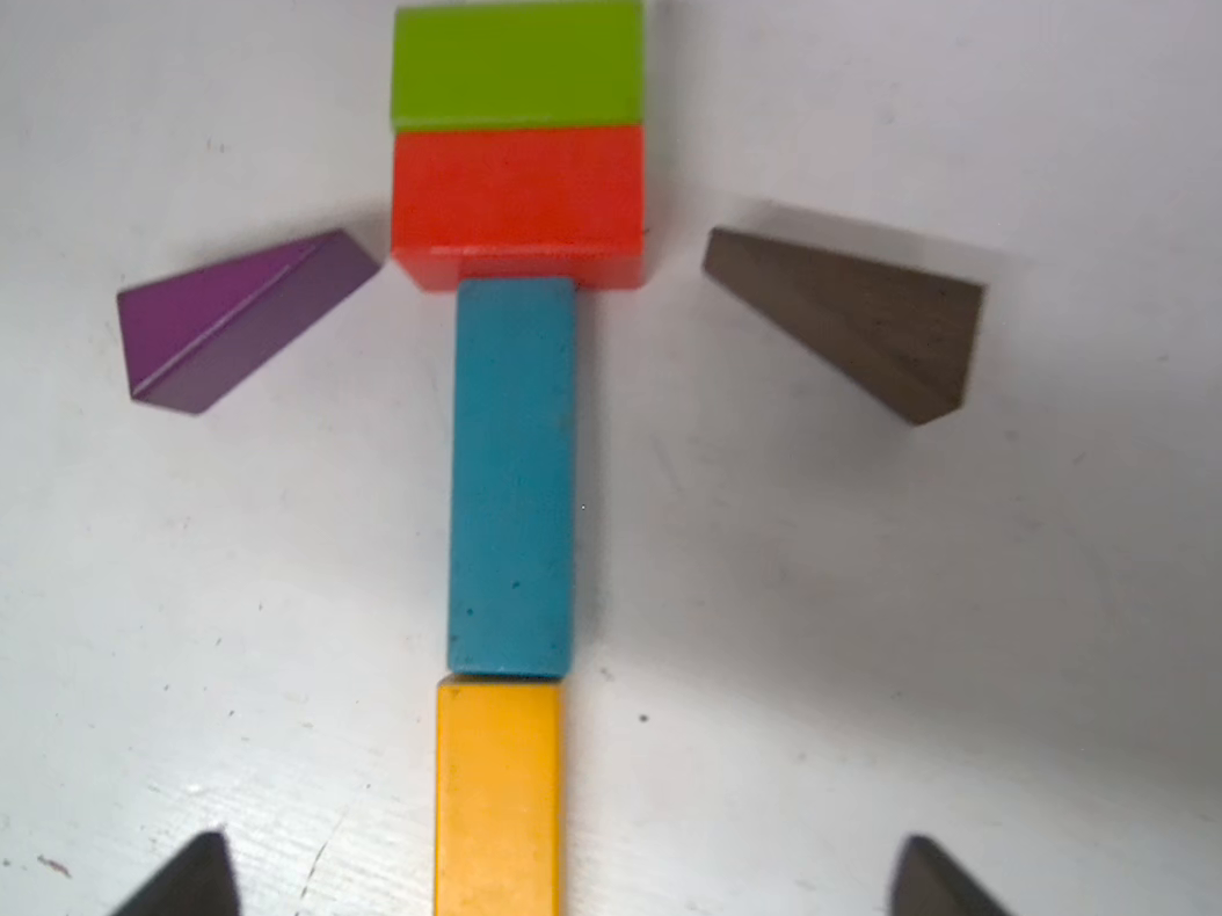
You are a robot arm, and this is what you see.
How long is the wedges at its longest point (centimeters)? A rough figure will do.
6 centimeters.

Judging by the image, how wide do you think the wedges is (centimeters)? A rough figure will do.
3 centimeters.

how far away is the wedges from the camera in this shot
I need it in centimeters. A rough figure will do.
20 centimeters.

